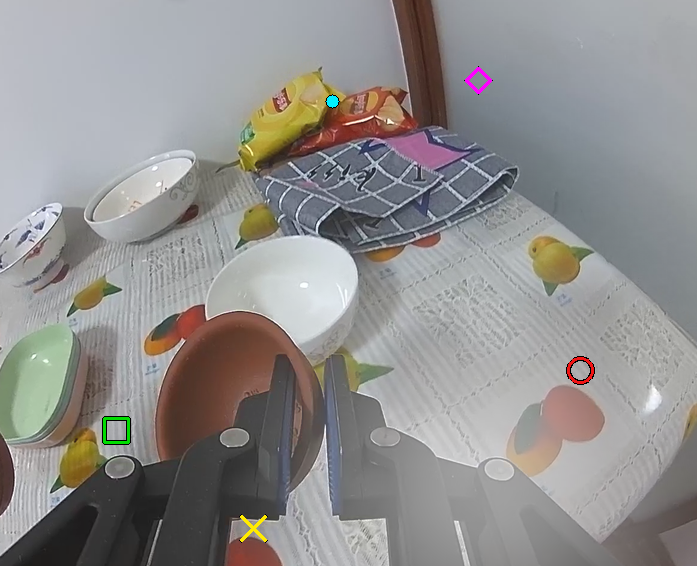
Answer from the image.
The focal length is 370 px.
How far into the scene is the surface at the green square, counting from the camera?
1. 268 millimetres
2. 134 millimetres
1.
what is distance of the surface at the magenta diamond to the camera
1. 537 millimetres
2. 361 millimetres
1.
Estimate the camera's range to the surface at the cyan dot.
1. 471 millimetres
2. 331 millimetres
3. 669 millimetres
1.
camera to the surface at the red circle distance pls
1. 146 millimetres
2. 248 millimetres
2.
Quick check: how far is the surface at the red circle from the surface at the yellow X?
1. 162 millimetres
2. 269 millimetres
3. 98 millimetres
2.
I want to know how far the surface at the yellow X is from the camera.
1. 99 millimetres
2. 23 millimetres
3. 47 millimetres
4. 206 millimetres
4.
